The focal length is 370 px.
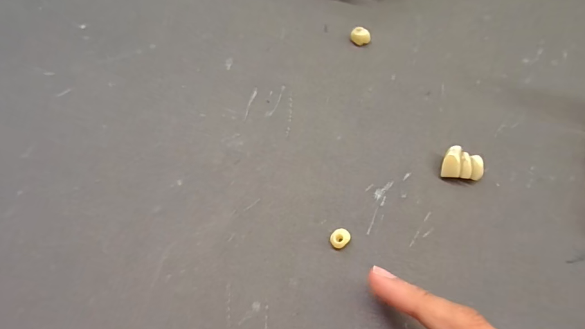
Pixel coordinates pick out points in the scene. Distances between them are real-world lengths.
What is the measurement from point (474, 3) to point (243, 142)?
0.160 m

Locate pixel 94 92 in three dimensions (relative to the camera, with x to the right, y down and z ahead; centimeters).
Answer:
(-10.6, -3.8, 19.6)

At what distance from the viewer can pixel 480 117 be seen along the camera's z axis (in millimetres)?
189

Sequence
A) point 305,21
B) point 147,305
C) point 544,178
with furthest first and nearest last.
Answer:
1. point 305,21
2. point 544,178
3. point 147,305

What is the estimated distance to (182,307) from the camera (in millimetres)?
154

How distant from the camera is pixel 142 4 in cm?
22.4

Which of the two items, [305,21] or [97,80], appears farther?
[305,21]

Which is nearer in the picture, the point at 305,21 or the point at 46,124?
the point at 46,124

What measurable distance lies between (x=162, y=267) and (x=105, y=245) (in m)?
0.029

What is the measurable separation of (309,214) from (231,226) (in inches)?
1.43

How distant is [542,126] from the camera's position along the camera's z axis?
0.188m

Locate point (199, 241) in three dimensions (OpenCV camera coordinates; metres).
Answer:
(-0.042, 0.035, 0.165)

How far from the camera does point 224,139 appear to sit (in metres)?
0.187

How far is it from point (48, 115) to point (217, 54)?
9.5 centimetres

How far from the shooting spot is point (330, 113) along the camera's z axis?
19.3 centimetres

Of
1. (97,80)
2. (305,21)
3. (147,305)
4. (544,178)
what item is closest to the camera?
(147,305)

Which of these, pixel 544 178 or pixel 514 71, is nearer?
pixel 544 178

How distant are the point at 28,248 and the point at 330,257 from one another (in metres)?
0.134

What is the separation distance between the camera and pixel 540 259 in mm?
160

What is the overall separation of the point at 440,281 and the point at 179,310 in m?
0.111

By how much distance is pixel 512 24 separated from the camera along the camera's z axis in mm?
215

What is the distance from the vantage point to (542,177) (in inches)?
6.94

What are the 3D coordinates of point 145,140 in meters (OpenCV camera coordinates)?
(-0.074, -0.012, 0.186)
